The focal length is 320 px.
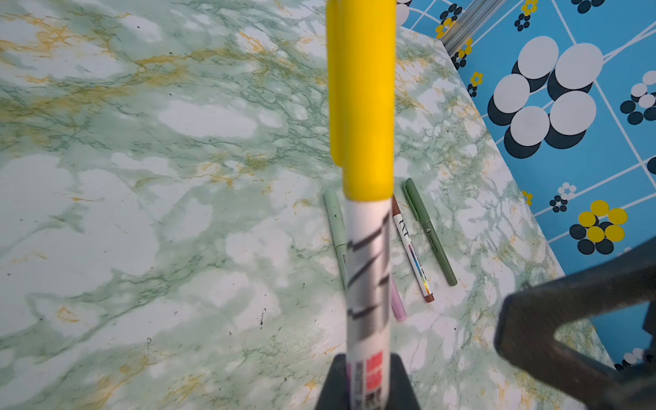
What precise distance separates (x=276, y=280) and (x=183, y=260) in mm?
73

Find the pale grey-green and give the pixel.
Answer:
(336, 234)

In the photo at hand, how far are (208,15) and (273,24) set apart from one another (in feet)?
0.27

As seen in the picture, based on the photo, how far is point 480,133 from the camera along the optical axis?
60.3 centimetres

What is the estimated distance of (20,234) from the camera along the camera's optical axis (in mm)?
213

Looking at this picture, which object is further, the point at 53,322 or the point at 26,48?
the point at 26,48

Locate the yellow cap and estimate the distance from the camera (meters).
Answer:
[363, 73], 0.054 meters

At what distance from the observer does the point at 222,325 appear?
0.798ft

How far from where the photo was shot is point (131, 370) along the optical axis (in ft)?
0.69

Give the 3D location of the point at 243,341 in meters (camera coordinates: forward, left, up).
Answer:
(0.246, 0.061, -0.094)

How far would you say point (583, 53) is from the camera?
0.54m

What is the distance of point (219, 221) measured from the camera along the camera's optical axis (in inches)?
10.78

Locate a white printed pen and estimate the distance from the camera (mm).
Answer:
(368, 279), 63 mm

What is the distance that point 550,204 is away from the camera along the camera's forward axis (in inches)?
23.17

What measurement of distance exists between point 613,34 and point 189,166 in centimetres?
71.1

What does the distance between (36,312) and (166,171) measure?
0.11 m

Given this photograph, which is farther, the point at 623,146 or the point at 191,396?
the point at 623,146

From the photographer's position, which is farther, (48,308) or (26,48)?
(26,48)

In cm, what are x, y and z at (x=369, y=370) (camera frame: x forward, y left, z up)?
(6.7, -0.9, -3.2)

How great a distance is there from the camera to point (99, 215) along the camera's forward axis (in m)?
0.24
